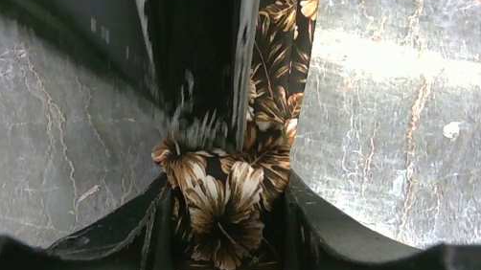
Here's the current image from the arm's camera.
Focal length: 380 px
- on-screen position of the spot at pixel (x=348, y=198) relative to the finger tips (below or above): below
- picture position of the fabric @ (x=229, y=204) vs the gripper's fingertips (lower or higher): lower
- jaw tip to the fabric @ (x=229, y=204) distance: 3.6 cm
